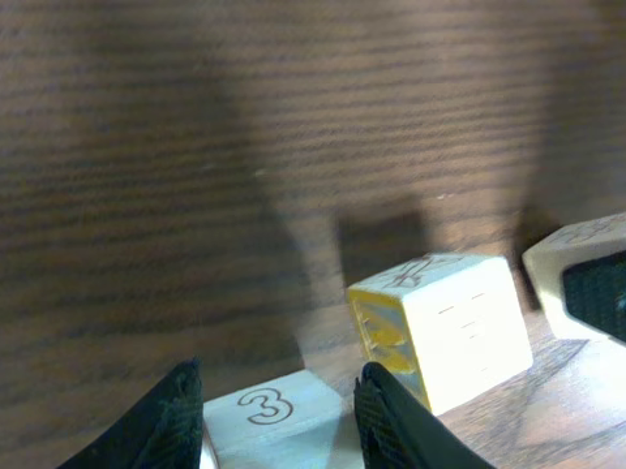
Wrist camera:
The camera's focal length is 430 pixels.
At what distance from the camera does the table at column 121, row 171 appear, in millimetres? Estimated at 102 mm.
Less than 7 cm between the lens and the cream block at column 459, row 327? no
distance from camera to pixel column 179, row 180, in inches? It's 4.2 in away.
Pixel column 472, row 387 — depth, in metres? Estimated at 0.103 m.
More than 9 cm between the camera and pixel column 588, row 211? yes
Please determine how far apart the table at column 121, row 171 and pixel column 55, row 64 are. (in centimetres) Straight line: 2.9 cm.
